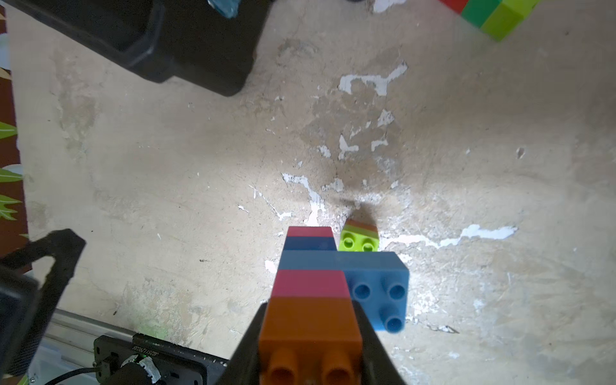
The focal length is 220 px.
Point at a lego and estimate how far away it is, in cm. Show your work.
Position in the image: (309, 337)
Endpoints: (259, 341), (362, 341)
Size in pixels = 362 - 259 = 103 px
Real size ≈ 3.2 cm
Distance from the camera = focal length · real size / size in pixels = 220 · 3.2 / 103 = 6.8 cm
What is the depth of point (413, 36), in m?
0.191
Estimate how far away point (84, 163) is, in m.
0.316
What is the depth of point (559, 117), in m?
0.170
